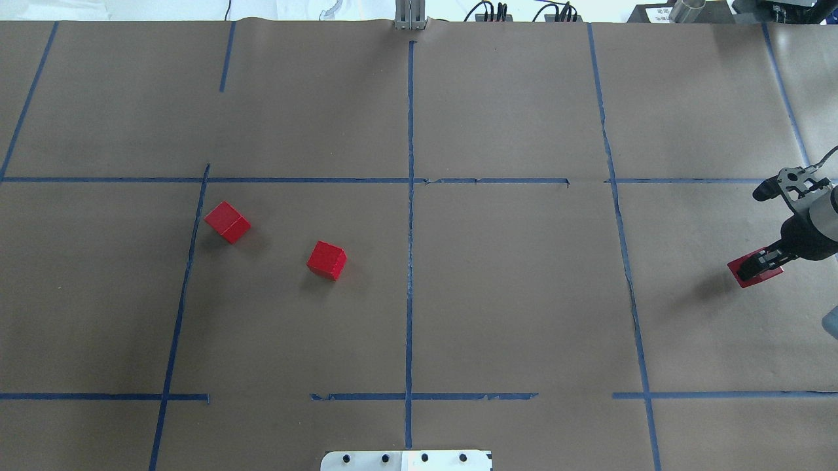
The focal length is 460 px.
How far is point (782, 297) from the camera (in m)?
0.822
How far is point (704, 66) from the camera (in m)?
1.000
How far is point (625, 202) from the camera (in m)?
0.889
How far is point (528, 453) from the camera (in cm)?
73.0
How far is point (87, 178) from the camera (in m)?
0.895
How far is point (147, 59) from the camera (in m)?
0.993
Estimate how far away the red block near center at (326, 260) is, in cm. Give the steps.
Actual size ≈ 6.2 cm
Edge pixels: (311, 252), (342, 268)
Size in pixels = √((342 - 311)² + (268 - 252)²) = 35 px
Depth = focal length × actual size / size in pixels = 460 × 6.2 / 35 = 81.5 cm
